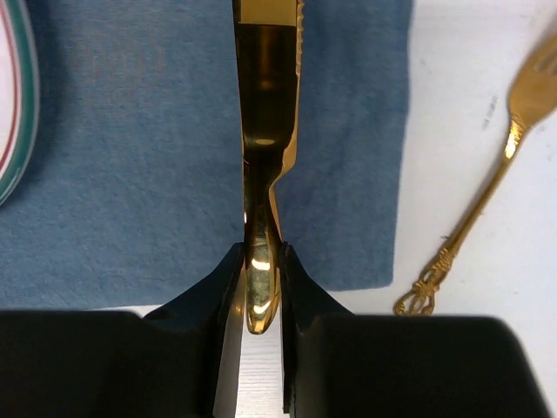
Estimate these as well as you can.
d(the surface at (361, 30), the placemat at (131, 174)) (cm): 12
d(the knife at (265, 87), the fork at (533, 91)) (cm): 13
d(the surface at (130, 325), the surface at (386, 394)) (cm): 3
d(the surface at (112, 105), the surface at (258, 52)) (cm): 8
d(the surface at (292, 76), the surface at (508, 281)) (cm): 20
the knife at (265, 87) z distance from camera (cm): 10
depth of the fork at (533, 91) (cm): 15
